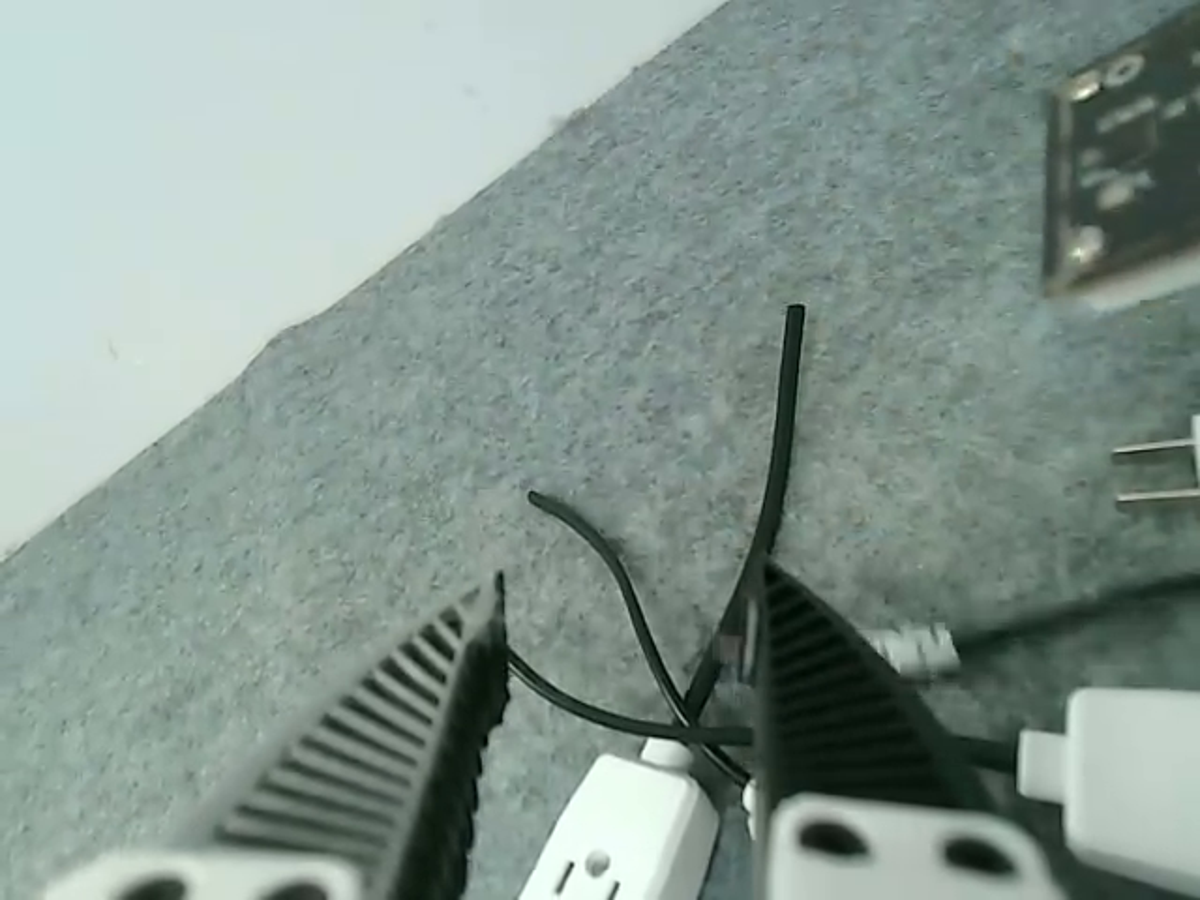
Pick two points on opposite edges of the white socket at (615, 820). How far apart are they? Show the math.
True size ≈ 3.5 cm
Endpoints: (557, 820), (719, 820)
Size in pixels = 719 - 557 = 162 px
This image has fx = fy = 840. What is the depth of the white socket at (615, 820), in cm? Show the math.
Depth = focal length · true size / size in pixels = 840 · 3.5 / 162 = 18.1 cm
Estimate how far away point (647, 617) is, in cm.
23.0
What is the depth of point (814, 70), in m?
0.34
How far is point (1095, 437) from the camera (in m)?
0.20
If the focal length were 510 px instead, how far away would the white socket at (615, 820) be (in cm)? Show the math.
Depth = focal length · true size / size in pixels = 510 · 3.5 / 162 = 11.0 cm
